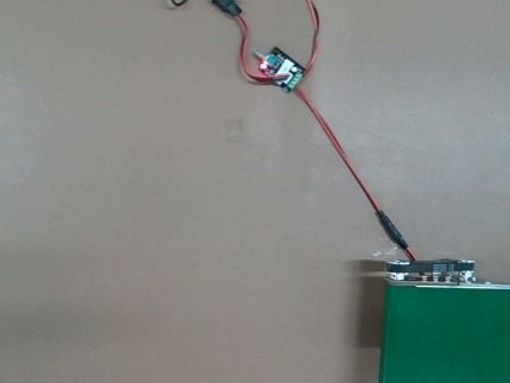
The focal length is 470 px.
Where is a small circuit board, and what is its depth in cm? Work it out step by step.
Pixel: (275, 64)
Edges: (260, 52), (298, 82)
Apparent span = √((298 − 260)² + (82 − 52)²) = 48 px
True span ≈ 6.0 cm
Depth = focal length × true span / apparent span = 470 × 6.0 / 48 = 58.8 cm
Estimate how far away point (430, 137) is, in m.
0.593
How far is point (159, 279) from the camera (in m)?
0.600
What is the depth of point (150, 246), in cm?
59.5
